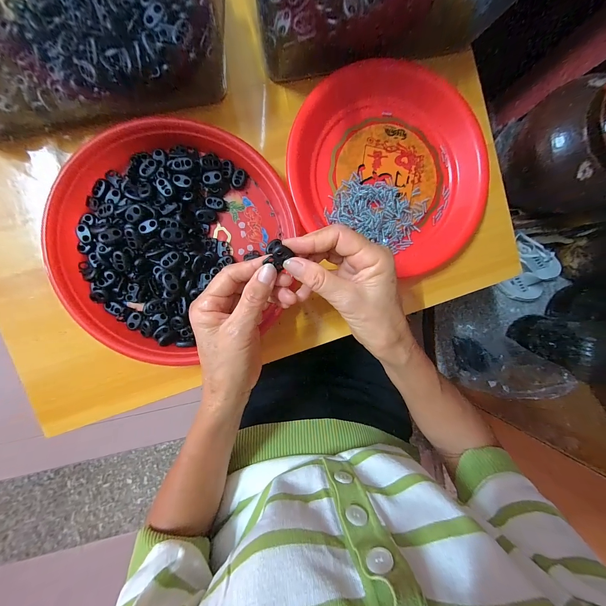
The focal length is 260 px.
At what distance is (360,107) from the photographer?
0.972ft

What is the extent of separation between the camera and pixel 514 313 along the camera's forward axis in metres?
0.815

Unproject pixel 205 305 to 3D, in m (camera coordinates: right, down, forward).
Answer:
(-0.080, 0.002, 0.212)

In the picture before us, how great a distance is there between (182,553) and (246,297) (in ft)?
0.762

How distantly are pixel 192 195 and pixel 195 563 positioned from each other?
343 mm

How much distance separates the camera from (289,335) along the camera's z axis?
0.995 feet

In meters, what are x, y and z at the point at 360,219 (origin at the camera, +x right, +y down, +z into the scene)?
(0.066, -0.095, 0.296)

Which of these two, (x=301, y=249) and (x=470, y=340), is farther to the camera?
(x=470, y=340)

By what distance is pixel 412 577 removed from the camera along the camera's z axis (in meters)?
0.165

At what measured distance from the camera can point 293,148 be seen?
27.1cm

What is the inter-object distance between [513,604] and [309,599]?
129 millimetres

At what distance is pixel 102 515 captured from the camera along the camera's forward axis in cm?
77.8

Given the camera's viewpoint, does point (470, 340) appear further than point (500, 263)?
Yes

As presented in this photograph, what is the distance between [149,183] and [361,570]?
1.187 feet

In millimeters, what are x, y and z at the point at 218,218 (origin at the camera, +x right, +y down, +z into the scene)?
(-92, -92, 283)

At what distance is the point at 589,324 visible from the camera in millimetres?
663

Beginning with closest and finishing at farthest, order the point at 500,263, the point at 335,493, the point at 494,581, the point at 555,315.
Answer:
the point at 494,581 → the point at 335,493 → the point at 500,263 → the point at 555,315

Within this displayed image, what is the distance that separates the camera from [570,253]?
764 millimetres

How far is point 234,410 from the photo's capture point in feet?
0.766

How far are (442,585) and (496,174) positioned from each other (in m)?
0.405

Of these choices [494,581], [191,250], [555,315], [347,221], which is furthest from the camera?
[555,315]

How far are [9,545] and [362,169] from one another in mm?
1340

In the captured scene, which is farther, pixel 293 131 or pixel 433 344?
pixel 433 344
